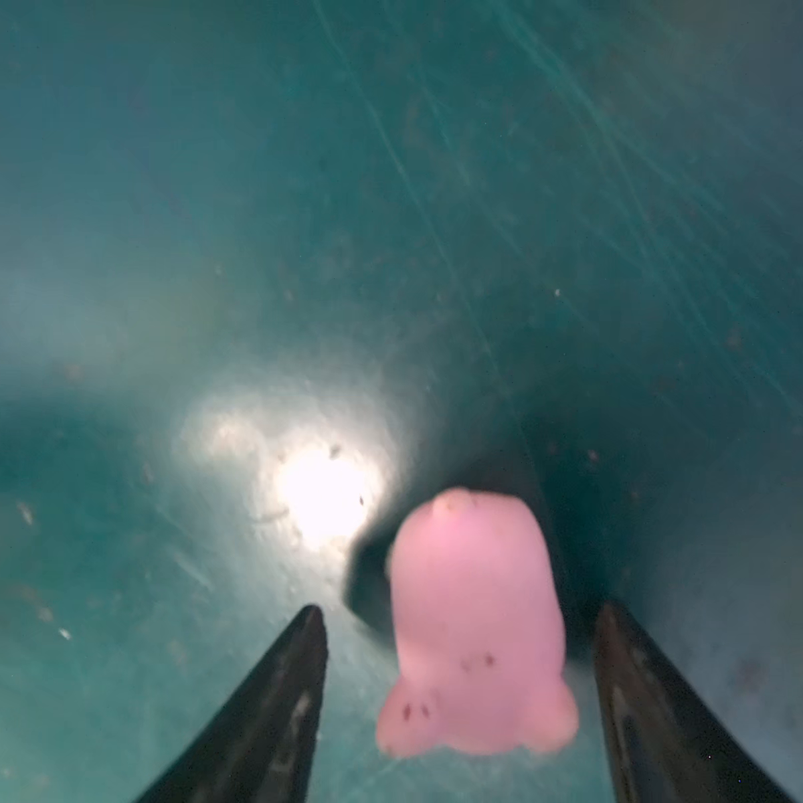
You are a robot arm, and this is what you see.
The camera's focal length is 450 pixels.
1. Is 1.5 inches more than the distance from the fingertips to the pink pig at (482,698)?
Yes
